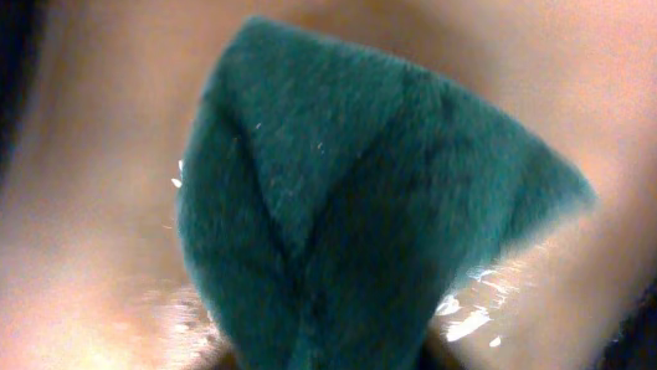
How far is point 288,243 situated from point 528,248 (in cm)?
6.7

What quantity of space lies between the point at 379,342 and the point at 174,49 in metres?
0.080

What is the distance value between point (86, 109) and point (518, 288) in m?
0.122

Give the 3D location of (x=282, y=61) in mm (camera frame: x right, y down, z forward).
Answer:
(-10, -28, 92)

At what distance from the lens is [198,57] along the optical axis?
93 mm

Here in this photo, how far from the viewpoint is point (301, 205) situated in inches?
3.69

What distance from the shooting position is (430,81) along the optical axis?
94 mm

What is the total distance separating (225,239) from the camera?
9.4 cm

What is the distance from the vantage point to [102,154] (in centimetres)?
9.6

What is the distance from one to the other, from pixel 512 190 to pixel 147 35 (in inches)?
3.73

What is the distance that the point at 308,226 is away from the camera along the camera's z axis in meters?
0.094

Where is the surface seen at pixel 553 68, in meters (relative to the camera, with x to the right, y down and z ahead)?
(0.056, -0.029, 0.099)

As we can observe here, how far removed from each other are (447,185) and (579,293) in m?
0.059

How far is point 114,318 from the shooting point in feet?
0.351

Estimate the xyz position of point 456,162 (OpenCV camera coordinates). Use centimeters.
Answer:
(3.1, -0.6, 9.6)

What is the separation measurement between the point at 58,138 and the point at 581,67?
0.128 meters

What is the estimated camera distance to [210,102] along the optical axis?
0.093 m

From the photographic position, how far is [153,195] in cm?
10.0
